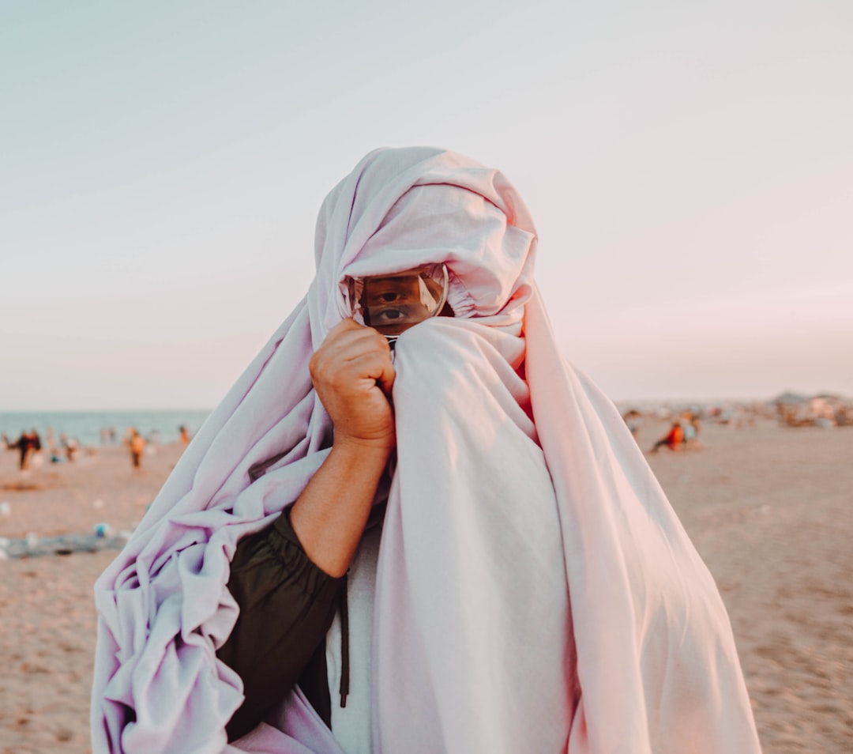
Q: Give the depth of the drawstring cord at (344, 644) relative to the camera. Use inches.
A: Approximately 36.1 in.
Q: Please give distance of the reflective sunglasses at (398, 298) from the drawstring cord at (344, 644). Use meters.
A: They're about 0.360 m apart.
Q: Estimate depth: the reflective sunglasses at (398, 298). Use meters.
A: I'd estimate 0.978 m.
